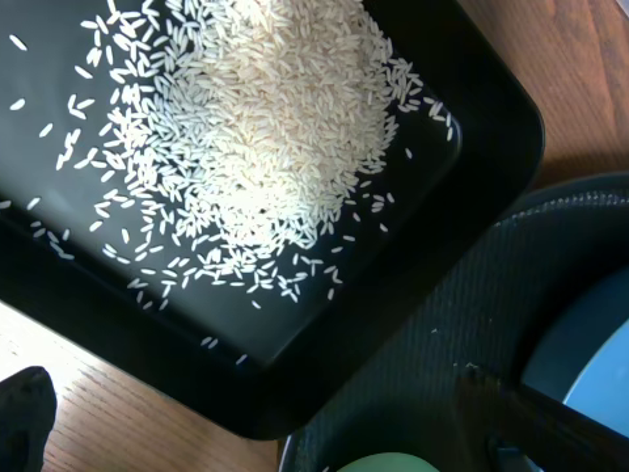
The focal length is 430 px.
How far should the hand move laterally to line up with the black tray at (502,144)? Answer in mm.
112 mm to the right
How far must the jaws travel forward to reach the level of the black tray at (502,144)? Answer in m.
0.119 m
